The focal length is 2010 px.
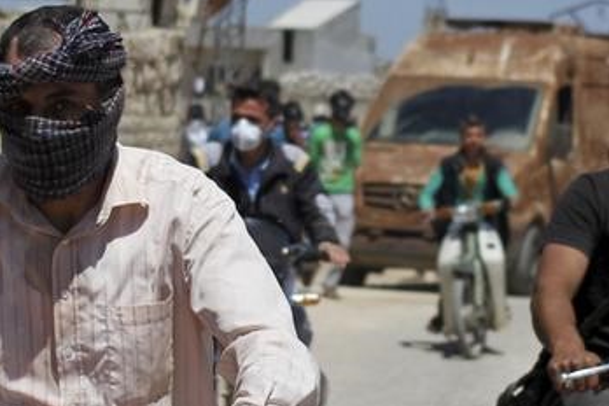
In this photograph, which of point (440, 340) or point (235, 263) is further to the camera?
point (440, 340)

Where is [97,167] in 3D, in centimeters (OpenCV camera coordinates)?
(-38, -7, 372)

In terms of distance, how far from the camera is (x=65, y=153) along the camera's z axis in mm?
3658

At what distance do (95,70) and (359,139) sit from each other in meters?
17.5

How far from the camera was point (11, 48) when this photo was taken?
3.69 meters

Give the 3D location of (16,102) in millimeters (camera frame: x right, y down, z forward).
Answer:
(-522, -183, 3639)

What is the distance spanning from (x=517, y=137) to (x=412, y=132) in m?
1.19

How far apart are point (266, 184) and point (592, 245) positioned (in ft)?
15.1

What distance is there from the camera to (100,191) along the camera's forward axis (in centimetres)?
381

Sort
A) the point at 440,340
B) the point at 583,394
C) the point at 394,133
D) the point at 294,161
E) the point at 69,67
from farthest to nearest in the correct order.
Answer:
the point at 394,133
the point at 440,340
the point at 294,161
the point at 583,394
the point at 69,67

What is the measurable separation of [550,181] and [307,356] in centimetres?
1847

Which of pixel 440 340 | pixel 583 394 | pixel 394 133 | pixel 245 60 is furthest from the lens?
pixel 245 60

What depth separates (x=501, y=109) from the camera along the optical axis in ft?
73.1

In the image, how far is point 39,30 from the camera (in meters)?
3.68

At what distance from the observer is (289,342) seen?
3638 mm

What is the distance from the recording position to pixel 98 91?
3675mm

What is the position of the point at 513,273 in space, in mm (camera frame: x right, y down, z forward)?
(2173, 739, 21013)

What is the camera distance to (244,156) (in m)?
10.5

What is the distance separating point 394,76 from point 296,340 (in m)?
19.6

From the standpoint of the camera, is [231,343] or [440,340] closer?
[231,343]

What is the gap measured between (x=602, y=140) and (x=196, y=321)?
66.9 ft

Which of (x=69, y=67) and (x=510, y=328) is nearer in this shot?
(x=69, y=67)

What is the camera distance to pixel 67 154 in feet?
12.0
